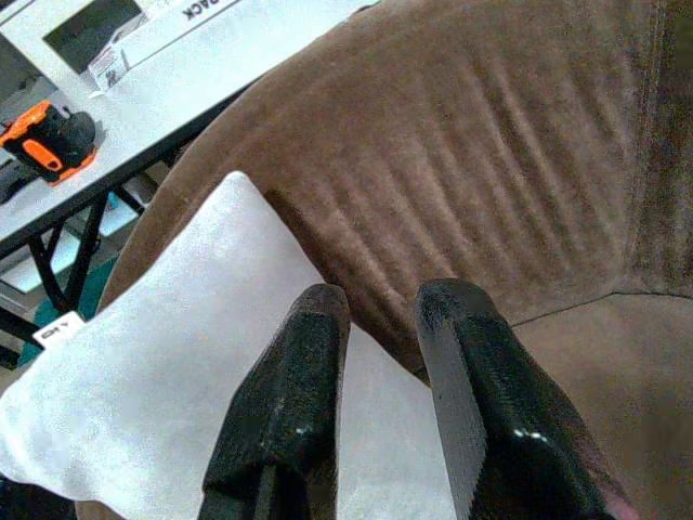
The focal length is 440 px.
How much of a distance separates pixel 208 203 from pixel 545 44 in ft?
1.075

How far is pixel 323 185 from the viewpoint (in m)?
0.438

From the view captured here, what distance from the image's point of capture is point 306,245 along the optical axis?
0.462 m

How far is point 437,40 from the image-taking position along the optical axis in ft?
1.349

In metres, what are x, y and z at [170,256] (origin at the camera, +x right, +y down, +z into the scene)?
(-0.140, -0.004, 0.340)

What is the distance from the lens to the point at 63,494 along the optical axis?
281 mm

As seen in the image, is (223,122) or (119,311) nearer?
(119,311)

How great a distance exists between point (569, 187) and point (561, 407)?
421 mm

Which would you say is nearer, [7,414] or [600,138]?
[7,414]

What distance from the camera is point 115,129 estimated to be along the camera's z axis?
2.079ft

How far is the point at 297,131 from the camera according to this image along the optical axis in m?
0.430

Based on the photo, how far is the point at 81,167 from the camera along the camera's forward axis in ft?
1.940

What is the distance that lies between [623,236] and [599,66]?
0.555 feet

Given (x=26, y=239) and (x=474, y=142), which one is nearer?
(x=474, y=142)

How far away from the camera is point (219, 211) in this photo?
364mm

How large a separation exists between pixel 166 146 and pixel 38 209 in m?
0.213

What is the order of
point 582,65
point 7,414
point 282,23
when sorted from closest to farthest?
point 7,414
point 582,65
point 282,23

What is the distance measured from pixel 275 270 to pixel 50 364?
159mm

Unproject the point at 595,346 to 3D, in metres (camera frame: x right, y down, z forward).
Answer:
(0.272, 0.095, 0.488)

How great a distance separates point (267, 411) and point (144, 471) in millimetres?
264

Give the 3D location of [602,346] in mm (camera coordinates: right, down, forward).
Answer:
(278, 94, 484)

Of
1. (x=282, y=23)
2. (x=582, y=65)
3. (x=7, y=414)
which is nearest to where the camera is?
(x=7, y=414)

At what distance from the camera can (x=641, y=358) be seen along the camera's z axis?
460mm
